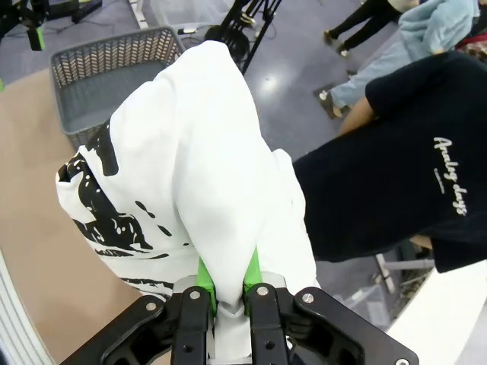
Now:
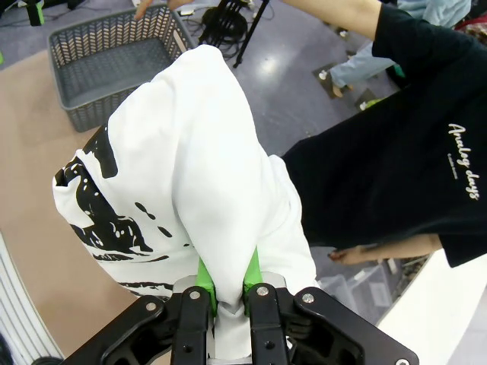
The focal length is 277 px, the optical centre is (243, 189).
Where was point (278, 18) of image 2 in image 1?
[280, 37]
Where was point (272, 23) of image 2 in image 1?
[273, 42]
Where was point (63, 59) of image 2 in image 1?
[65, 80]
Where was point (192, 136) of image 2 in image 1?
moved
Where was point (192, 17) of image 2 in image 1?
[194, 35]
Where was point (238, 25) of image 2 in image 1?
[240, 44]
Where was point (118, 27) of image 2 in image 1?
[119, 49]
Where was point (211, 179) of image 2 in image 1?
moved
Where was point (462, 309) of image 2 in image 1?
[459, 329]
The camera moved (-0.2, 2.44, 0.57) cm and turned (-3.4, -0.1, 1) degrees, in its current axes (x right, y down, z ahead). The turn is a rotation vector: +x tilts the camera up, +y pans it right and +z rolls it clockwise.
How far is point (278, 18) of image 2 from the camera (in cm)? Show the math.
Same point in image 1: (280, 37)
Lens distortion: too large to triangulate
Depth ~ 215.0 cm
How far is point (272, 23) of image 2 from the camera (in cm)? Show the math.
Same point in image 1: (273, 42)
Lens distortion: too large to triangulate
Depth ~ 209.4 cm
